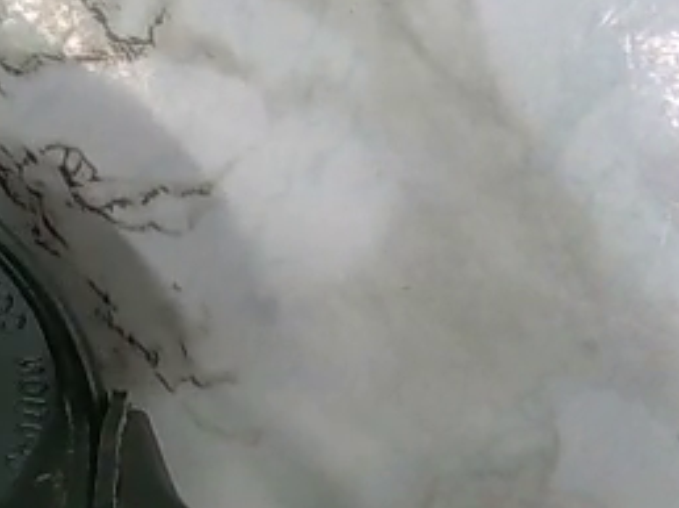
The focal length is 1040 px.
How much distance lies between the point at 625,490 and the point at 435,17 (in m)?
0.080

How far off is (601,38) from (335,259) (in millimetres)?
48

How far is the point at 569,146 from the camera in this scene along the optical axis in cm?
15.5

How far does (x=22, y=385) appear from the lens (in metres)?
0.162

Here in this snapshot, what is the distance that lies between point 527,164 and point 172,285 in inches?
2.25

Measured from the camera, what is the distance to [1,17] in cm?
15.5

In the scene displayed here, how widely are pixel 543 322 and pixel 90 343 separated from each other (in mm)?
72

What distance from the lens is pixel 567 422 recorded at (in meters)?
0.168

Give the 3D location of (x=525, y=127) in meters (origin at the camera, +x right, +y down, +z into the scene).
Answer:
(0.025, -0.018, 0.154)

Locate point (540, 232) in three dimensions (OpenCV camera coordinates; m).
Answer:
(0.029, -0.003, 0.159)

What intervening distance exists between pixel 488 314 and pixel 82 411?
0.212ft

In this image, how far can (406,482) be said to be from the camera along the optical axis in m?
0.174

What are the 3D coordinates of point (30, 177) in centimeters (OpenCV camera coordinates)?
(-5.0, -1.2, 16.2)

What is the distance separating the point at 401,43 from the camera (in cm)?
15.2

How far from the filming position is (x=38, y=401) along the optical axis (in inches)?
6.40

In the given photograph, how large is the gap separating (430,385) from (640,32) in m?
0.060

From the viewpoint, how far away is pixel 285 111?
0.156 m

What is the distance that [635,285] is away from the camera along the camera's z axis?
0.526 ft
